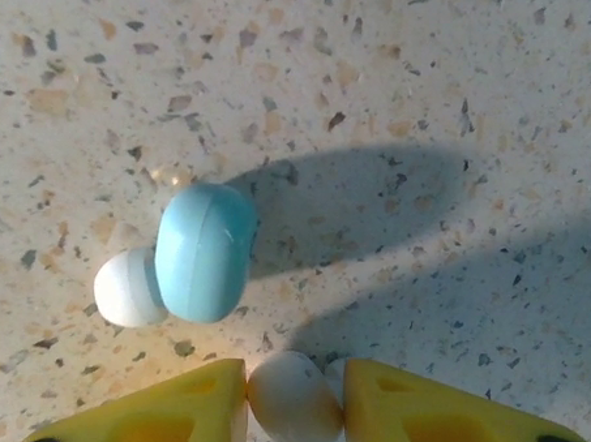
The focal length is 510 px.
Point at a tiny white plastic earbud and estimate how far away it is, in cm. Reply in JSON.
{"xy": [127, 297], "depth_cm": 7.8}
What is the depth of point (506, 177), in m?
0.102
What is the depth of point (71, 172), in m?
0.075
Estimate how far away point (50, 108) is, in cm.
7.1
